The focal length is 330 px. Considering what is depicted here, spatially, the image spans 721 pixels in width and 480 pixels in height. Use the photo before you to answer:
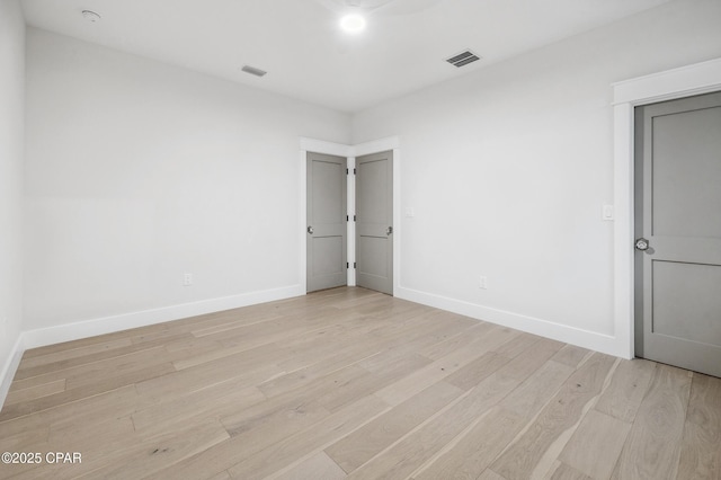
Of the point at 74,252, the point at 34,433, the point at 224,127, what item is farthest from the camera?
the point at 224,127

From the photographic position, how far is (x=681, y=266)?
253 centimetres

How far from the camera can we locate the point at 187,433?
1.78 meters

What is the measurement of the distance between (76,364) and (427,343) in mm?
2896

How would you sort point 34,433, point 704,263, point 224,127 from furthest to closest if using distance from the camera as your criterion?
point 224,127, point 704,263, point 34,433

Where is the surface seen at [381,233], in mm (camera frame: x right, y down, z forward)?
(311, -92, 4906)

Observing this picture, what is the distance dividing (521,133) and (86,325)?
464 centimetres

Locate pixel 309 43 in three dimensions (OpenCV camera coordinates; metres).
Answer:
(-0.48, -1.85, 3.09)

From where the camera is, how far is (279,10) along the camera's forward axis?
2.60 metres

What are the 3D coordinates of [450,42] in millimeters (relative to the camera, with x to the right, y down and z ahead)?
(832, -1836, 3053)

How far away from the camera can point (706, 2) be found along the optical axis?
232 centimetres

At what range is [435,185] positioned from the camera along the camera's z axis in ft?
13.6

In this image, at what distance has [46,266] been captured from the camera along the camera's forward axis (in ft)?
9.68

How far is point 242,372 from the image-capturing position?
2482 mm

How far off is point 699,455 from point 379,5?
10.4 ft

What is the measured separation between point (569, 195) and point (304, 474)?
3.03m

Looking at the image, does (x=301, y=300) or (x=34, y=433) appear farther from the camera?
(x=301, y=300)

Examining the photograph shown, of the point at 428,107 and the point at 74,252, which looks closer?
the point at 74,252

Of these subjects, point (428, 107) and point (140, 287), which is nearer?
point (140, 287)

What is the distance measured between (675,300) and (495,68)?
2.69 meters

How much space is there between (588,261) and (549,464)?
197cm

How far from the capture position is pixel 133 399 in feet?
6.93

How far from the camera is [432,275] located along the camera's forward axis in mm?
4223
